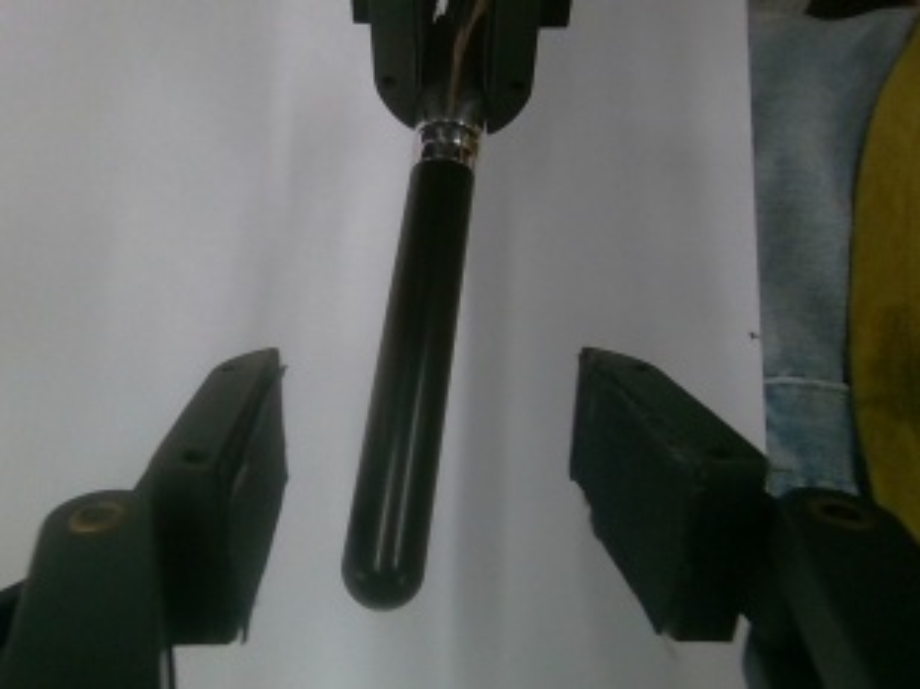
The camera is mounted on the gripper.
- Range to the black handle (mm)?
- I'd say 75 millimetres.
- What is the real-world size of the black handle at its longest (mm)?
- It measures roughly 69 millimetres.
